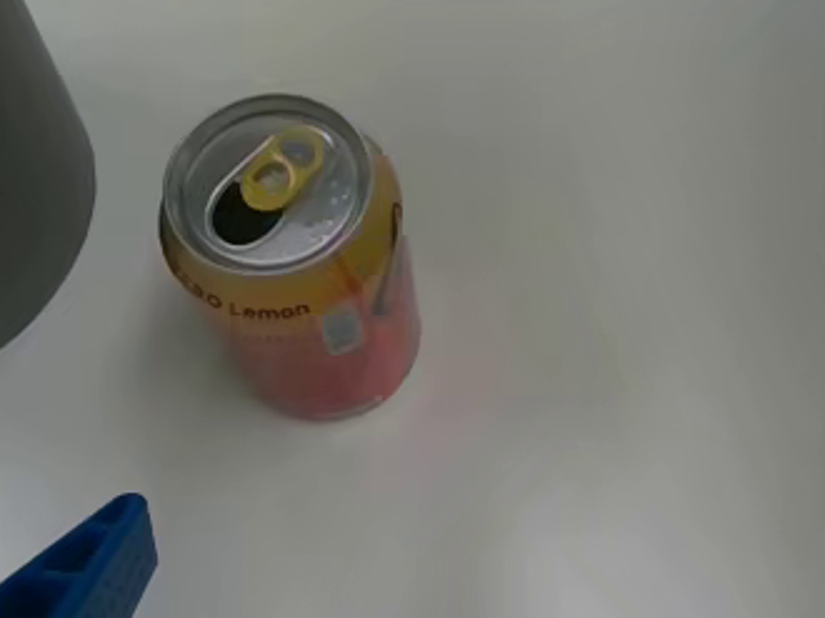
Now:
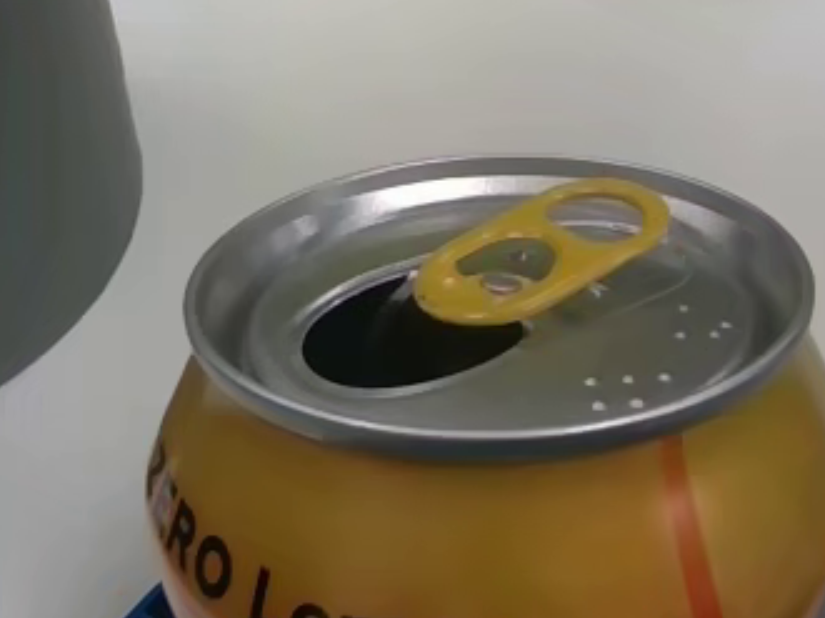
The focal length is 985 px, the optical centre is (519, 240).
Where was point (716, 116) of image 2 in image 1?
[525, 5]
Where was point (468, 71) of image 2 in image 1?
[324, 4]
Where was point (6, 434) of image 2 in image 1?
[42, 351]
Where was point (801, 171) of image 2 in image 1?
[595, 39]
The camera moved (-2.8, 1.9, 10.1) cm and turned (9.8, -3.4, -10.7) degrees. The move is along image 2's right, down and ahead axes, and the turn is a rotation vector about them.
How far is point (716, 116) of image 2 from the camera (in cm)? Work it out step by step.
Match in image 1: (525, 5)
Lens distortion: small
With the camera's turn undone = (525, 5) rotated by (-9.8, 3.4, 10.7) degrees = (610, 187)
Shift in x = 610 − 716 = -106 px
Pixels from centre = 610 − 519 = 91 px
Depth = (focal length × move right − pixels from centre × move ahead) / shift = (985 × (-2.8) − 91 × 10.1) / (-106) = (-2758 − 919.1) / (-106) = -3677.1 / (-106) = 34.7 cm
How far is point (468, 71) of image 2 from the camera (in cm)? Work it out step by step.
Match in image 1: (324, 4)
Lens distortion: small
With the camera's turn undone = (324, 4) rotated by (-9.8, 3.4, 10.7) degrees = (418, 152)
Shift in y = 152 − 71 = 81 px
Pixels from centre = 152 − 240 = -88 px
Depth = (focal length × move down − pixels from centre × move ahead) / shift = (985 × 1.9 − (-88) × 10.1) / 81 = (1871.5 − (-888.8)) / 81 = 2760.3 / 81 = 34.1 cm
